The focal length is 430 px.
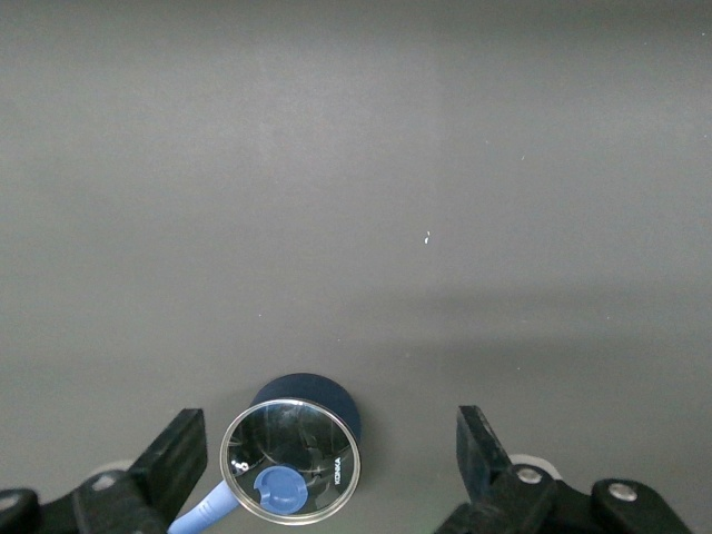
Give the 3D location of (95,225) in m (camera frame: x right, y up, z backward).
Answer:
(-0.346, 0.061, -0.559)

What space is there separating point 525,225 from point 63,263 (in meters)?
0.603

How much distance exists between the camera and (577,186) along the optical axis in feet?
1.694

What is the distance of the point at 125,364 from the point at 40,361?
0.124 metres

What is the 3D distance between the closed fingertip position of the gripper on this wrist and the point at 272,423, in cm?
38.9

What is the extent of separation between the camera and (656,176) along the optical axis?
0.509 metres

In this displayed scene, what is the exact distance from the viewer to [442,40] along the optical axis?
49.3 cm

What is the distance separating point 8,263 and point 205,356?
0.292m

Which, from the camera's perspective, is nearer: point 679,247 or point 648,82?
point 648,82

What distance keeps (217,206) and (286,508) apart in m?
0.365

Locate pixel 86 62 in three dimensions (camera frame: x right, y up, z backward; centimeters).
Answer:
(-33.2, 25.4, -51.9)

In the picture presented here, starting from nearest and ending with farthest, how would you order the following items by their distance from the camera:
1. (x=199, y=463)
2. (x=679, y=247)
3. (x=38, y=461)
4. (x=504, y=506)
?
(x=504, y=506) → (x=199, y=463) → (x=679, y=247) → (x=38, y=461)

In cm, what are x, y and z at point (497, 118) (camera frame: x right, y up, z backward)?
(16.3, 18.1, -50.6)

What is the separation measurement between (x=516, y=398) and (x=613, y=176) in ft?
1.004

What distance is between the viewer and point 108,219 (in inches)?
21.91

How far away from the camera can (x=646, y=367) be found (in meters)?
0.557

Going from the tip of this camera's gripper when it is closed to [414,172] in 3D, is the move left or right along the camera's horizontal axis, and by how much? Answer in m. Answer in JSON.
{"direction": "right", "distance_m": 0.077}

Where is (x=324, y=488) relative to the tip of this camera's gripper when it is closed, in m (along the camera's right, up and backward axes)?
(-0.032, -0.196, -0.345)

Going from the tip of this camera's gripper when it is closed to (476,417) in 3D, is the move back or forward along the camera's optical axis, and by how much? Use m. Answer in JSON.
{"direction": "back", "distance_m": 0.025}

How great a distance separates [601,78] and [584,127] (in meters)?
0.056

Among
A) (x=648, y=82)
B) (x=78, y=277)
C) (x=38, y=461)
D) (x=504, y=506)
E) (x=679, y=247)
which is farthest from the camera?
(x=38, y=461)

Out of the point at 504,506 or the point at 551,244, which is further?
the point at 551,244

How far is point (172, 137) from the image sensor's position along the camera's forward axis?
0.531 metres

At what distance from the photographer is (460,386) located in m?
0.576

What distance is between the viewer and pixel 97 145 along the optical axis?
0.538 metres

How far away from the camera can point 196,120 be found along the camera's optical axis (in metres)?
0.526
